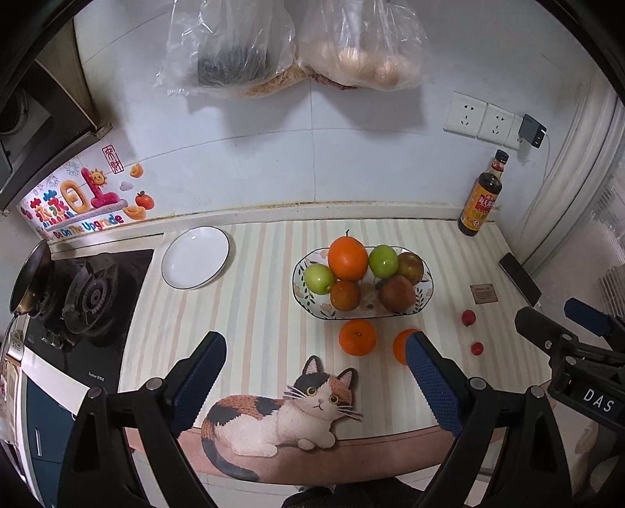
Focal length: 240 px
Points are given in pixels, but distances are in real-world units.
[request] How far is the point at 201,130 from the point at 400,211? Reply in plain English.
[reply] Straight-line distance, the point at 201,130 to the point at 400,211: 48.7 centimeters.
[request] What's the camera depth reading for the point at 357,105? Use a full sentence.
[reply] The camera is separated from the point at 357,105 by 35.2 centimeters.
[request] How do the point at 386,90 and the point at 400,211 compare, which is closer to the camera? Use a full sentence.
[reply] Between the point at 400,211 and the point at 386,90, the nearer to the camera turns out to be the point at 386,90.
[request] Kindly provide the distance between the point at 274,127 and the point at 357,105. Use a full sentence.
[reply] The direct distance between the point at 274,127 and the point at 357,105 works out to 15.7 centimeters.
[request] What depth does the camera see the point at 284,205 at? Tell me briefly.
[reply] The point at 284,205 sits 55.1 centimeters from the camera.
[request] From the viewpoint of this shot, is the point at 274,127 under 60 centimeters away?
[reply] yes
[request] How much distance separates the camera from the point at 490,143? Use a full sentence.
[reply] The distance from the camera to the point at 490,143 is 37.7 centimeters.
